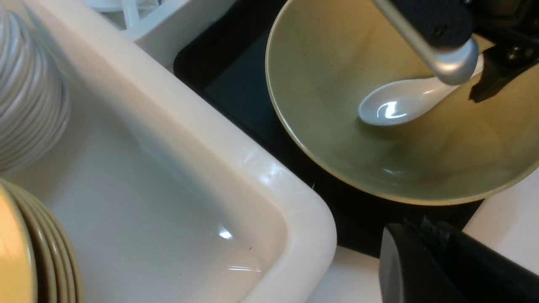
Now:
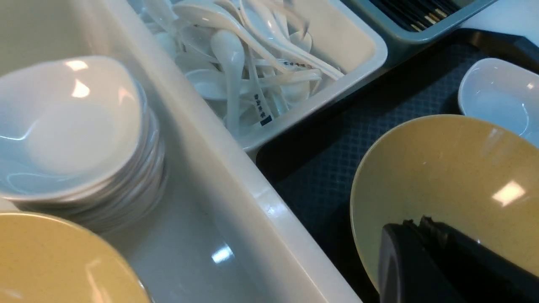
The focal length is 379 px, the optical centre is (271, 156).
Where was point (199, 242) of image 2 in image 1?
[126, 163]
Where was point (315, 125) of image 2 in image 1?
[241, 20]
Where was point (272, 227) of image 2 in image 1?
[156, 95]
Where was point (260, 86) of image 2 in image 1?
out of view
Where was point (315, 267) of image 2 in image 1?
[211, 127]
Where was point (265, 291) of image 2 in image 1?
[199, 193]
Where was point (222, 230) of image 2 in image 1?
[145, 143]
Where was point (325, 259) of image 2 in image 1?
[224, 118]
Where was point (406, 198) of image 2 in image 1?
[348, 72]
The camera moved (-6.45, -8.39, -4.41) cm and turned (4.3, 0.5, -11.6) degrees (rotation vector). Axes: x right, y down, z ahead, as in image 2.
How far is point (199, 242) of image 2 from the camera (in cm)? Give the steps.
In image 1: (126, 163)
Lens distortion: small
Without the rotation = (126, 163) rotated by (-4.3, -0.5, 11.6) degrees = (121, 162)
Shift in y = 162 - 242 = -80 px
Pixels from centre = 162 - 156 = 6 px
Depth = (focal length * move down - pixels from centre * move ahead) / shift = (379 * (-8.39) - 6 * (-4.41)) / (-80) = (-3179.81 - (-26.46)) / (-80) = -3153.35 / (-80) = 39.4 cm
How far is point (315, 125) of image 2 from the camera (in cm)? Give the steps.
In image 1: (241, 20)
Lens distortion: small
Without the rotation = (241, 20) rotated by (-4.3, -0.5, 11.6) degrees = (263, 48)
Shift in y = 48 - 125 = -77 px
Pixels from centre = 48 - 156 = -108 px
Depth = (focal length * move down - pixels from centre * move ahead) / shift = (379 * (-8.39) - (-108) * (-4.41)) / (-77) = (-3179.81 - 476.28) / (-77) = -3656.09 / (-77) = 47.5 cm
